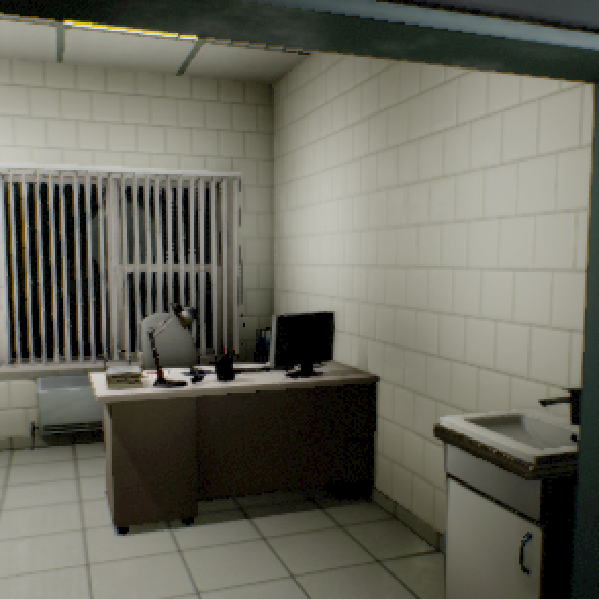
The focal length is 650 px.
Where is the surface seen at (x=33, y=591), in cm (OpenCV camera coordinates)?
(-133, 146, 318)

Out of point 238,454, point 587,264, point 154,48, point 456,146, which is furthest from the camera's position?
point 154,48

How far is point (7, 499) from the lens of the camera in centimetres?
443

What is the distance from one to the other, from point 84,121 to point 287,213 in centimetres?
192

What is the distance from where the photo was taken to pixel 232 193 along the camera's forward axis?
6.18m

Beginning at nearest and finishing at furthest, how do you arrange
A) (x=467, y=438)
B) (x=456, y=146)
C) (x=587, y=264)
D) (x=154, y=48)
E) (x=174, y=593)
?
1. (x=587, y=264)
2. (x=467, y=438)
3. (x=174, y=593)
4. (x=456, y=146)
5. (x=154, y=48)

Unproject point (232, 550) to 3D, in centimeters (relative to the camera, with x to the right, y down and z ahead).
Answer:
(-38, 144, 366)

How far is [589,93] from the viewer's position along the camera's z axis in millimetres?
2649

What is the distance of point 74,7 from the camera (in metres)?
1.10

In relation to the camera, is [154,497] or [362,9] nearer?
[362,9]

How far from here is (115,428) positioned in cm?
381

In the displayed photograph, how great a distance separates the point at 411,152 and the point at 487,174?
762 mm

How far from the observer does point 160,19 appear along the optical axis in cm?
116

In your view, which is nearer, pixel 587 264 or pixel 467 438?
pixel 587 264

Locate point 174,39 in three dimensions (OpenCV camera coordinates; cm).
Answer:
(-94, -194, 500)

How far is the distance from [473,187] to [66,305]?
370 centimetres

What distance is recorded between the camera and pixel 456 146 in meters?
3.50

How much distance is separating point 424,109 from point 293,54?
1.94m

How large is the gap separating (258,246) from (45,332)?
82.9 inches

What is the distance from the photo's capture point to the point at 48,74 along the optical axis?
5.59 meters

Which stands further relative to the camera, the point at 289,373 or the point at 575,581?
the point at 289,373

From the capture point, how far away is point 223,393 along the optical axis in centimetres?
397

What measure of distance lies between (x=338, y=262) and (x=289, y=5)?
3855 mm
